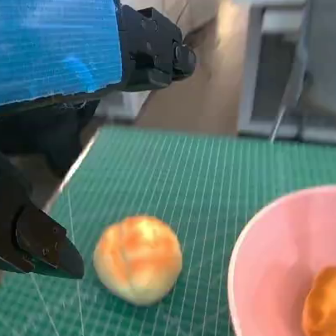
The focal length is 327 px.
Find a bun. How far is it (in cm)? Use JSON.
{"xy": [138, 258], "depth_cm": 27.0}
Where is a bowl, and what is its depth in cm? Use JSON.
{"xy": [271, 258], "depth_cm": 24.1}
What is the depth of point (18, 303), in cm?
29.3
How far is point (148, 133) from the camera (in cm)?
49.2
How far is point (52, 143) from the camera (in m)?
1.146
